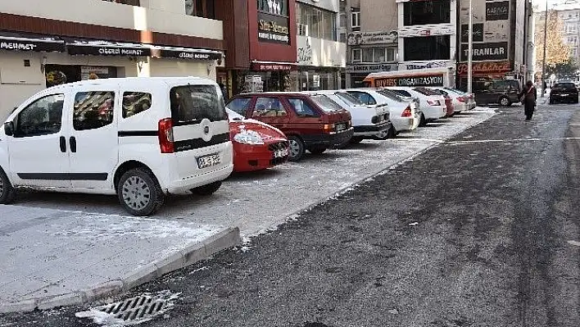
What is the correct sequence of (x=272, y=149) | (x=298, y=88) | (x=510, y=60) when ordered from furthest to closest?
(x=510, y=60)
(x=298, y=88)
(x=272, y=149)

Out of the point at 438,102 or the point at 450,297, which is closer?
the point at 450,297

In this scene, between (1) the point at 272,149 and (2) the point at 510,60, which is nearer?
(1) the point at 272,149

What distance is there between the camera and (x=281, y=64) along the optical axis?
27.9 meters

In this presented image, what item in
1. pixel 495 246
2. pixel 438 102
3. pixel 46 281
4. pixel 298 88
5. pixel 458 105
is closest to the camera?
pixel 46 281

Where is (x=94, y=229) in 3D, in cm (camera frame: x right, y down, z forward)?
(-230, 77, 681)

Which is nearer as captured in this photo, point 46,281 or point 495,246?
point 46,281

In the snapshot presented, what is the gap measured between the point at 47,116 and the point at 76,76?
9.08m

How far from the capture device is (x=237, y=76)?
25719 mm

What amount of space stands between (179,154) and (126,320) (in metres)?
3.30

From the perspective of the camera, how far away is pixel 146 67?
62.2ft

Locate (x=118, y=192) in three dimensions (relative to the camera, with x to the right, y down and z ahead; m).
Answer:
(-2.30, 0.38, 7.76)

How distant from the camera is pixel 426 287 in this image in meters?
4.91

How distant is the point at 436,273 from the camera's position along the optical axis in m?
5.25

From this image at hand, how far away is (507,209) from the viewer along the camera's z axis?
7.67 metres

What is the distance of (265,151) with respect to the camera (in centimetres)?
1041

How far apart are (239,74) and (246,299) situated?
71.3 ft

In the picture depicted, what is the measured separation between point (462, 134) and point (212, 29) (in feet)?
34.3

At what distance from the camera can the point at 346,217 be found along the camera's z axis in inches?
296

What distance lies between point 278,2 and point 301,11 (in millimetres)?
5506

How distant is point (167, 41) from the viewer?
1970 cm

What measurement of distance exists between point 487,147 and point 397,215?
8343 mm

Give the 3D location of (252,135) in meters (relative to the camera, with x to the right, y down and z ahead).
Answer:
(-0.68, -0.51, 10.54)
